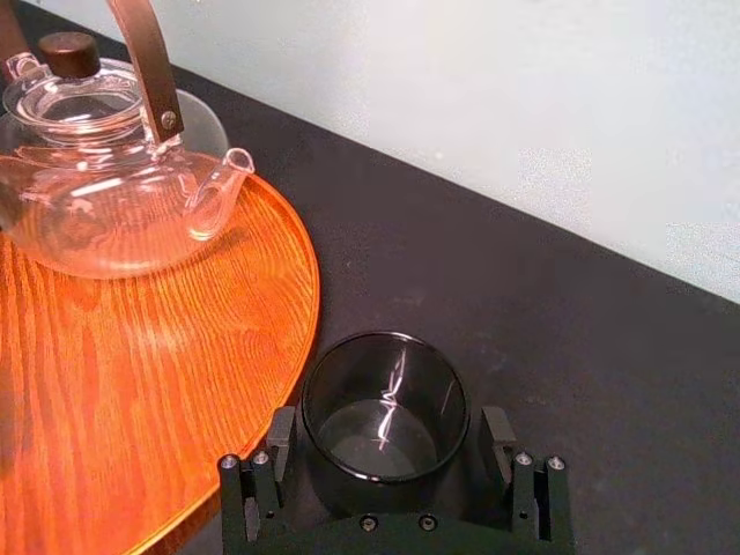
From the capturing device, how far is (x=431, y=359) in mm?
206

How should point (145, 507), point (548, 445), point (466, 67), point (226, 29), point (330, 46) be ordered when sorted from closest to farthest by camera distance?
point (145, 507), point (548, 445), point (466, 67), point (330, 46), point (226, 29)

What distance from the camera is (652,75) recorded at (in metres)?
0.268

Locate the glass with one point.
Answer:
[384,399]

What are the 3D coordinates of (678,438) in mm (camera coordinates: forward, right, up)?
(236, 160, -81)

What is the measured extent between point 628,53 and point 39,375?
1.236ft

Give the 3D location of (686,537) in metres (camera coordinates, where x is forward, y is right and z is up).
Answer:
(0.203, 0.141, -0.113)

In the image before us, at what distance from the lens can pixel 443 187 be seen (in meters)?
0.383

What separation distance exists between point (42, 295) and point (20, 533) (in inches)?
5.58

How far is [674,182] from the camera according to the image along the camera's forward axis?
11.58 inches

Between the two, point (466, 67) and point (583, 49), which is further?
point (466, 67)

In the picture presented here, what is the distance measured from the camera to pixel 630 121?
0.947 feet

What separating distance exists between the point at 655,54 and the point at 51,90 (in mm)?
339

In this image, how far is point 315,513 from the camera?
197 mm

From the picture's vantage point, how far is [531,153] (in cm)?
33.9

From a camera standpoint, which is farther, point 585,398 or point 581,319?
point 581,319

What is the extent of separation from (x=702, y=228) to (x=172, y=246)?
0.339 meters

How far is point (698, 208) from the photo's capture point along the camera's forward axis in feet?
0.968

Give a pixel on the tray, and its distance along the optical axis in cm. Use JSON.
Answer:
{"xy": [140, 370], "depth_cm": 24.3}
